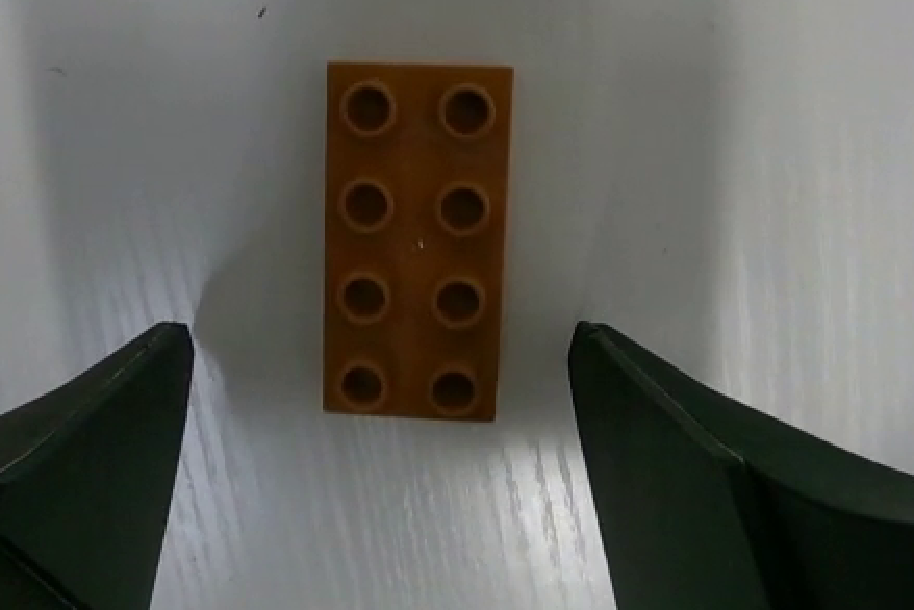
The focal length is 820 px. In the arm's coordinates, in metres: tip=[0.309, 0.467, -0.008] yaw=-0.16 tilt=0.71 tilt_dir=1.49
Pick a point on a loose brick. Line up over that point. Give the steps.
Loose brick: pixel (419, 194)
Going straight down, the gripper lands at: (378, 343)
Error right in the picture ≈ 0.008 m
Error up in the picture ≈ 0.028 m
Picture right, in the arm's axes = (cos(yaw), sin(yaw)) = (cos(-0.16), sin(-0.16)) = (0.987, -0.159)
Picture up, in the arm's axes = (-sin(yaw), cos(yaw)) = (0.159, 0.987)
Move = error right × picture right + error up × picture up = 0.008 × (0.987, -0.159) + 0.028 × (0.159, 0.987) = (0.012, 0.026) m
Target = tip + move = (0.309, 0.467) + (0.012, 0.026) = (0.321, 0.493) m
Length of the move = √(0.012² + 0.026²) = 0.029 m
Lined up already (within 0.02 m)? 0.029 ≥ 0.02, so no
